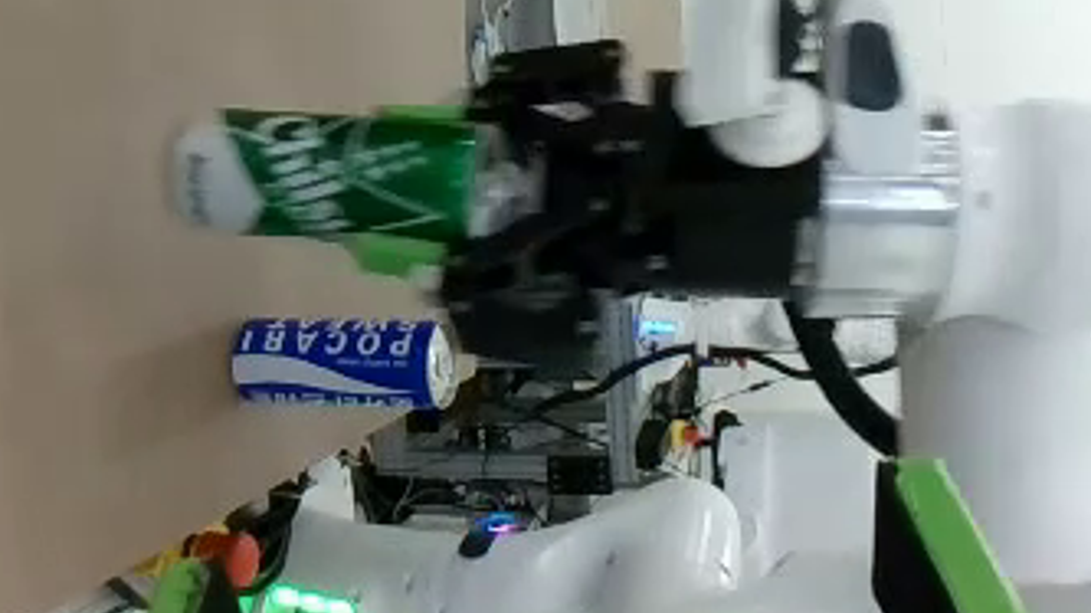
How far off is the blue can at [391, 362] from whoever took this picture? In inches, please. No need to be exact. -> Looks like 27 inches.
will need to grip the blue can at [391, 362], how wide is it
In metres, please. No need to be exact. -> Somewhere near 0.05 metres.
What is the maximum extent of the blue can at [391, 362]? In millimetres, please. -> Somewhere around 135 millimetres.
